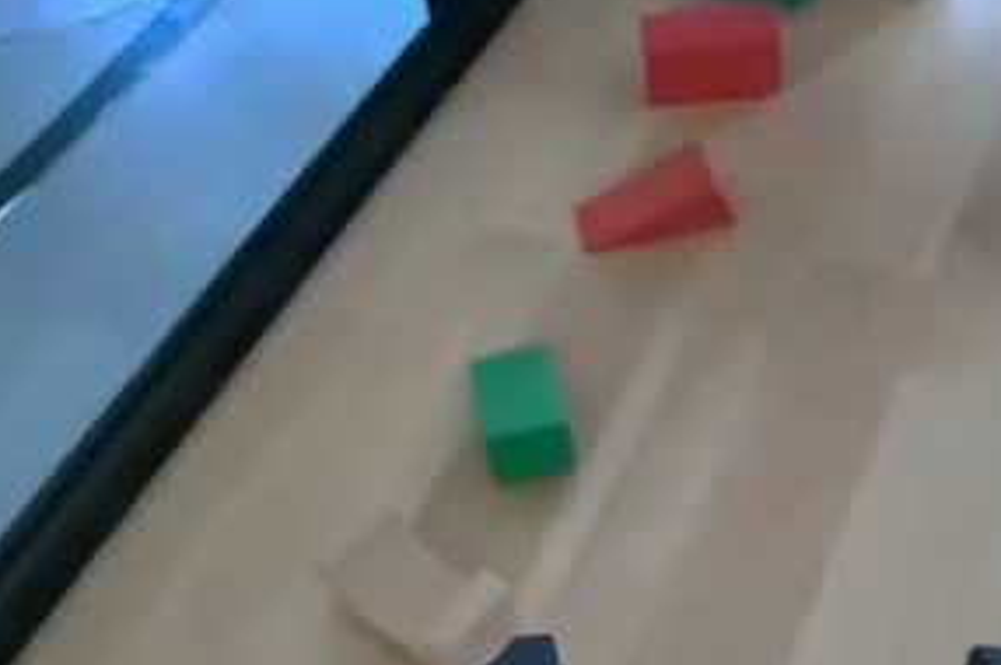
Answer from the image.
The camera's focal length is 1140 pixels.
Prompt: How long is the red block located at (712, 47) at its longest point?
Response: Roughly 62 millimetres.

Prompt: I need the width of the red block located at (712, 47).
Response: Roughly 40 millimetres.

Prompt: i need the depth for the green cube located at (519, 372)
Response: Roughly 420 millimetres.

